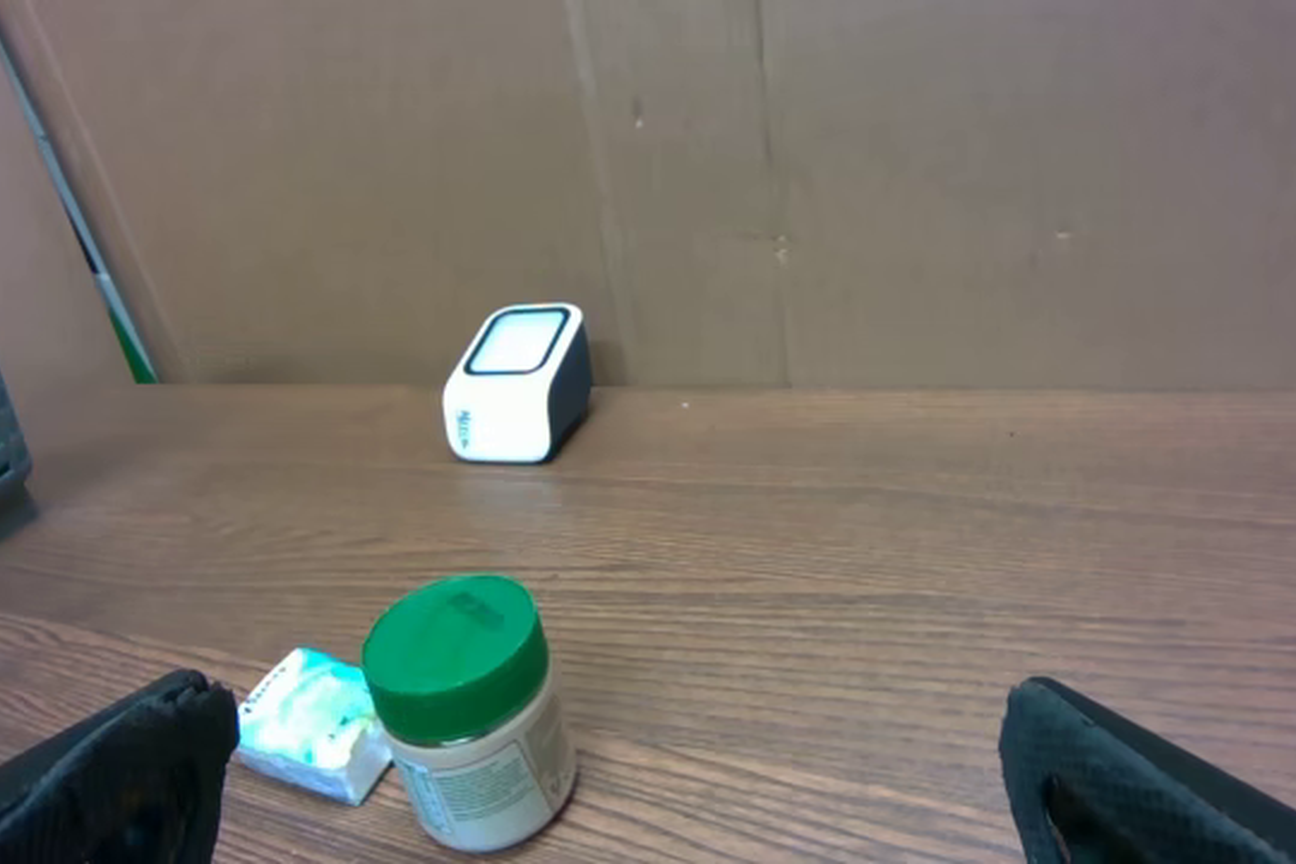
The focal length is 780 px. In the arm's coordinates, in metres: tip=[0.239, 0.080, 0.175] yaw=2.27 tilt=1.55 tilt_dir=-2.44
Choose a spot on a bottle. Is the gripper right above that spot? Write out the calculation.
Bottle: pixel (459, 670)
Spot straight below the gripper: below the image
Error right in the image ~ -0.077 m
Error up in the image ~ 0.131 m
Image right, in the arm's axes = (cos(yaw), sin(yaw)) = (cos(2.27), sin(2.27)) = (-0.644, 0.765)
Image up, in the arm's axes = (-sin(yaw), cos(yaw)) = (-0.765, -0.644)
Move = error right * image right + error up * image up = -0.077 * (-0.644, 0.765) + 0.131 * (-0.765, -0.644) = (-0.051, -0.143) m
Target = tip + move = (0.239, 0.080) + (-0.051, -0.143) = (0.188, -0.063) m
Distance to move = sqrt((-0.051)**2 + (-0.143)**2) = 0.152 m
Lined up (within 0.02 m)? 0.152 >= 0.02, so no
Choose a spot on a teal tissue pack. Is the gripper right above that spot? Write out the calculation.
Teal tissue pack: pixel (310, 728)
Spot straight below the gripper: below the image
Error right in the image ~ -0.162 m
Error up in the image ~ 0.168 m
Image right, in the arm's axes = (cos(yaw), sin(yaw)) = (cos(2.27), sin(2.27)) = (-0.644, 0.765)
Image up, in the arm's axes = (-sin(yaw), cos(yaw)) = (-0.765, -0.644)
Move = error right * image right + error up * image up = -0.162 * (-0.644, 0.765) + 0.168 * (-0.765, -0.644) = (-0.024, -0.232) m
Target = tip + move = (0.239, 0.080) + (-0.024, -0.232) = (0.215, -0.152) m
Distance to move = sqrt((-0.024)**2 + (-0.232)**2) = 0.233 m
Lined up (within 0.02 m)? 0.233 >= 0.02, so no
